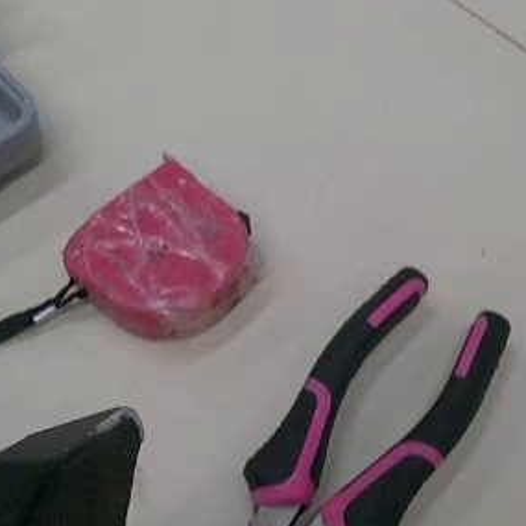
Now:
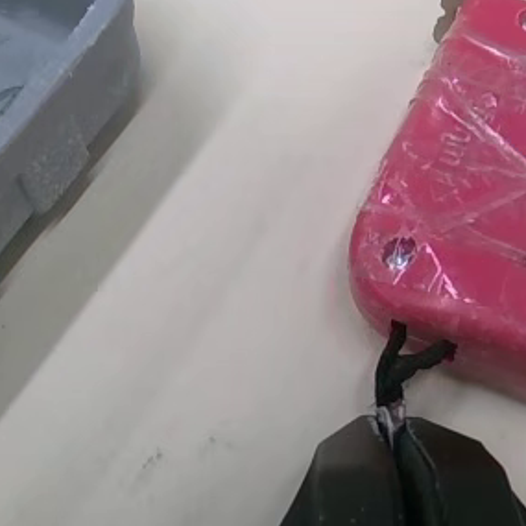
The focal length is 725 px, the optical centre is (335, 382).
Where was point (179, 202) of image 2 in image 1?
[28, 209]
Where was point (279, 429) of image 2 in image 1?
[19, 303]
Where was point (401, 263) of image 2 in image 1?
[75, 252]
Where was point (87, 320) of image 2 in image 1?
out of view
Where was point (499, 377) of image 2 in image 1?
[102, 307]
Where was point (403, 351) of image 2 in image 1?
[73, 288]
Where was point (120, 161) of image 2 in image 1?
[14, 185]
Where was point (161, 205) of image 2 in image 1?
[20, 208]
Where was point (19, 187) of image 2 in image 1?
out of view
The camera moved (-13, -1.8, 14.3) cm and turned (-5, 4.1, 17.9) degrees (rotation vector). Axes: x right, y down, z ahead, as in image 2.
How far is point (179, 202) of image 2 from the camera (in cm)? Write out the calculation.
Same point in image 1: (28, 209)
Lens distortion: small
Corrected for the turn = (28, 209) rotated by (5, -4.1, -17.9) degrees = (-92, 252)
Shift in x = -92 - 179 = -271 px
Pixels from centre = -92 - 335 = -427 px
Depth = (focal length · move right - pixels from centre · move ahead) / shift = (725 · (-13) - (-427) · 14.3) / (-271) = (-9425 - (-6106.1)) / (-271) = -3318.9 / (-271) = 12.2 cm
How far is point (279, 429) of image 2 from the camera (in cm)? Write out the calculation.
Same point in image 1: (19, 303)
Lens distortion: small
Corrected for the turn = (19, 303) rotated by (5, -4.1, -17.9) degrees = (-66, 350)
Shift in x = -66 - 279 = -345 px
Pixels from centre = -66 - 335 = -401 px
Depth = (focal length · move right - pixels from centre · move ahead) / shift = (725 · (-13) - (-401) · 14.3) / (-345) = (-9425 - (-5734.3)) / (-345) = -3690.7 / (-345) = 10.7 cm
